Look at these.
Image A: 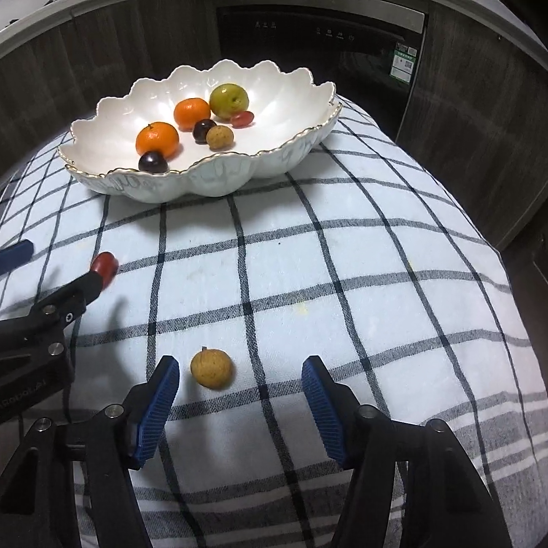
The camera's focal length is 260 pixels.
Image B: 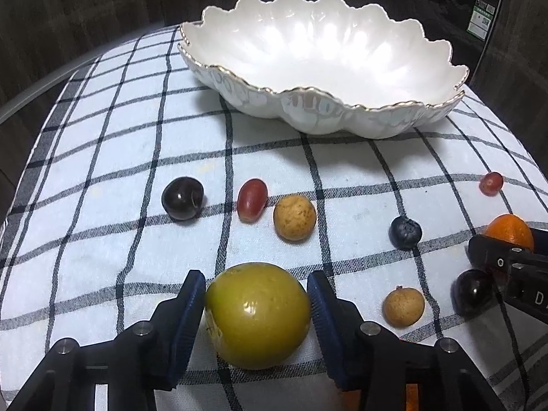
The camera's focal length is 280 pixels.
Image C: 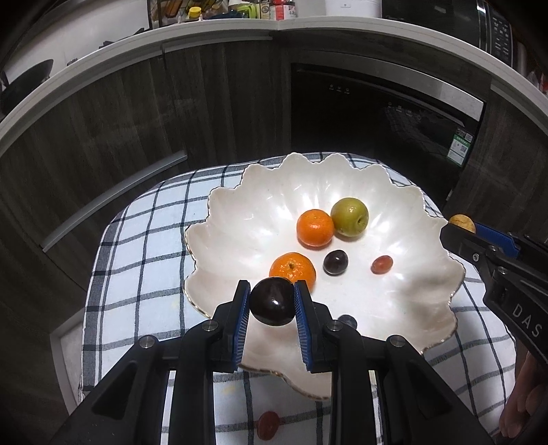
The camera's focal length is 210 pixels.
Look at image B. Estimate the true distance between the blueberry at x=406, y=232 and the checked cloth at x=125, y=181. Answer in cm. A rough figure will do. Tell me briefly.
20 centimetres or so.

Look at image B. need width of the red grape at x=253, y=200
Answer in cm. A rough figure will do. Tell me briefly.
2 centimetres

